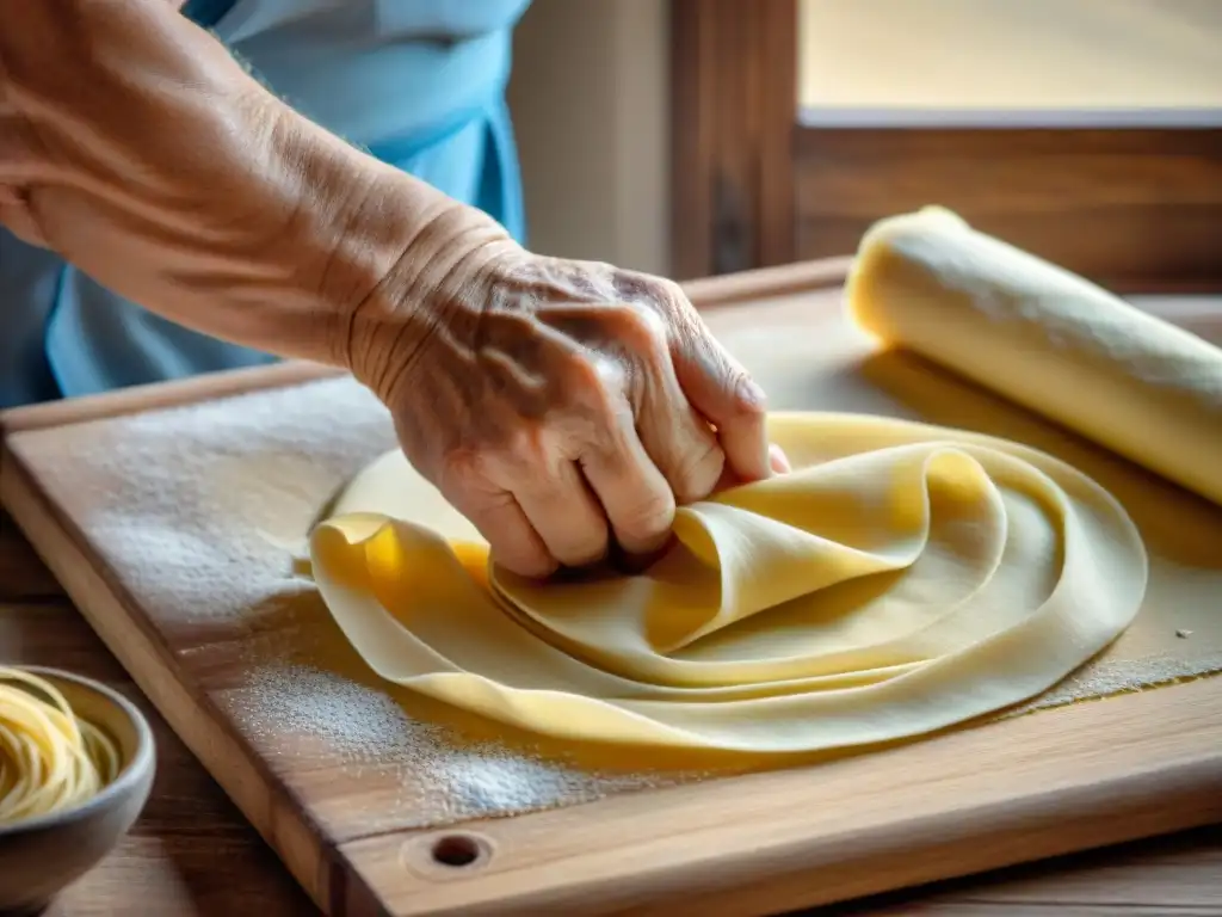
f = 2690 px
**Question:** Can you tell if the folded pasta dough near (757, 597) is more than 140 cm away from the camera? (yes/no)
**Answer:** No.

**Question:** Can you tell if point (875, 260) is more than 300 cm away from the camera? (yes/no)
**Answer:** No.

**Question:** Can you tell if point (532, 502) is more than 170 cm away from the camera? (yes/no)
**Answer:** No.

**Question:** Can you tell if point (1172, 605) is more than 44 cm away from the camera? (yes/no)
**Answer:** Yes.

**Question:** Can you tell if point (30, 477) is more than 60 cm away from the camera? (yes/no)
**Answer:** Yes.

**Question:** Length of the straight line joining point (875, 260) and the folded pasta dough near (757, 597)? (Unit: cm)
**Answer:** 28.7

